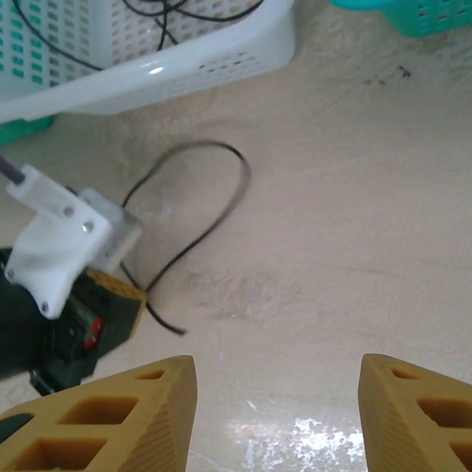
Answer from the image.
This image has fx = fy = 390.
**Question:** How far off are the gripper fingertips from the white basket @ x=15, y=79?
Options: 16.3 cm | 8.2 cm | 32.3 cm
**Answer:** 32.3 cm

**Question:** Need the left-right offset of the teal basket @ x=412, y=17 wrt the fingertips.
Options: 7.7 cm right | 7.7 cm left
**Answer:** 7.7 cm right

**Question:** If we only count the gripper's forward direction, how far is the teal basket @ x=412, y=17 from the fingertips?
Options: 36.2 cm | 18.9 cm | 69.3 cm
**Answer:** 18.9 cm

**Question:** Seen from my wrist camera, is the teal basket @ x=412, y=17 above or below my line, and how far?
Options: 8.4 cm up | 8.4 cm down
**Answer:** 8.4 cm up

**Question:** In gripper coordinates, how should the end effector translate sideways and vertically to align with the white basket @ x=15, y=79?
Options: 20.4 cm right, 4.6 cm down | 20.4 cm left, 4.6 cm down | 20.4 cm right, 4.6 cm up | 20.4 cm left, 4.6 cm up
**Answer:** 20.4 cm left, 4.6 cm up

